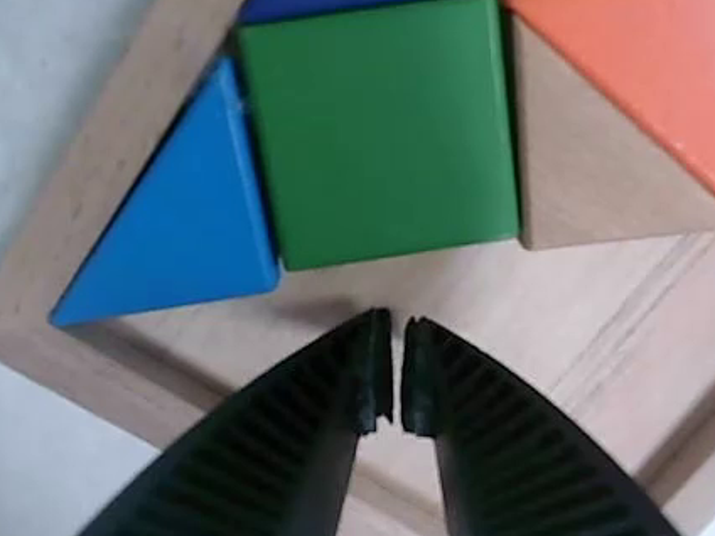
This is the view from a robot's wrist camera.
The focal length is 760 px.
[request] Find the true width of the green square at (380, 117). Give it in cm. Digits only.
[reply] 3.6
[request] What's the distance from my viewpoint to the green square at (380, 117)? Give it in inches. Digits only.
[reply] 4.4
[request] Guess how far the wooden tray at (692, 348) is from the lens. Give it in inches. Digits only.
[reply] 5.2
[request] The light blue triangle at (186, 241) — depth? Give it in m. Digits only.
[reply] 0.115
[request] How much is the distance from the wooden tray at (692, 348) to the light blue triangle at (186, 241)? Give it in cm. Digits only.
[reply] 8.7
